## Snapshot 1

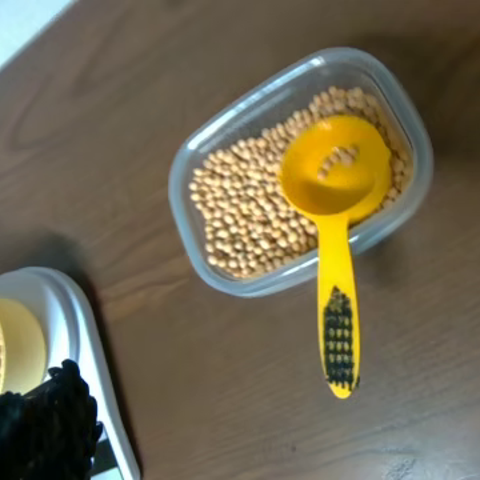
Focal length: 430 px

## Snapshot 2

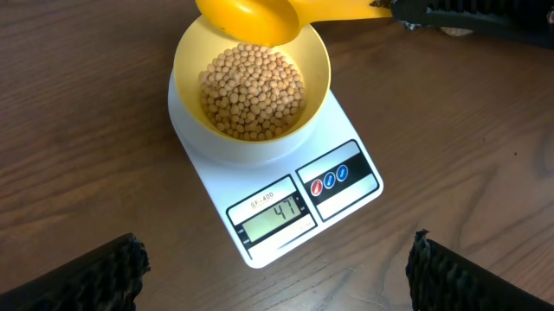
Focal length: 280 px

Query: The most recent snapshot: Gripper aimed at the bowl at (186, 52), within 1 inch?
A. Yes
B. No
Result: B
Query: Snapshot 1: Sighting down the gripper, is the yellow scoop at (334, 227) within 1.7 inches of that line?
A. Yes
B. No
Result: A
